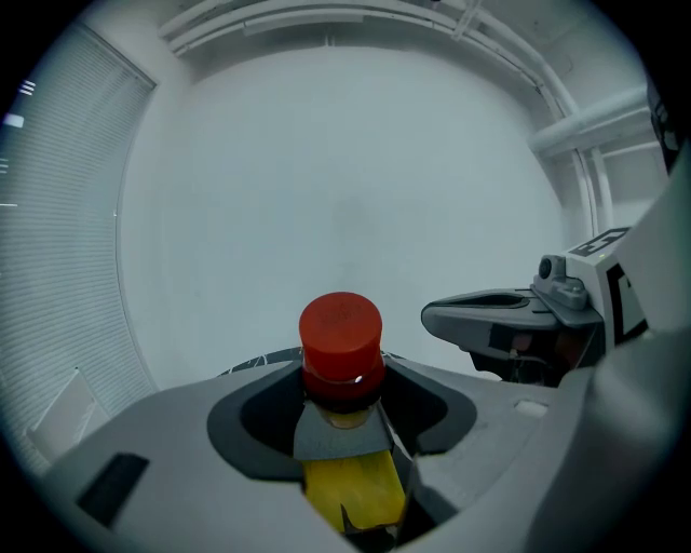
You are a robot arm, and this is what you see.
Q1. please estimate depth for the point at x=428, y=205
Answer in meters. Return JSON.
A1. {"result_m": 0.730}

Q2. Find the distance between the point at x=382, y=158 and the point at x=204, y=187. Answer in meters. Return JSON.
A2. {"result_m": 0.907}

Q3. Judging from the image, how far is the point at x=428, y=205 from the point at x=308, y=164 (meters)? Return JSON.
A3. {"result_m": 0.616}

Q4. What is the depth value of the point at x=382, y=158 (meters)? Return JSON.
A4. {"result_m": 0.690}

Q5. I need to know if the point at x=205, y=244 is closer than 1.5m to the camera. Return JSON.
A5. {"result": true}

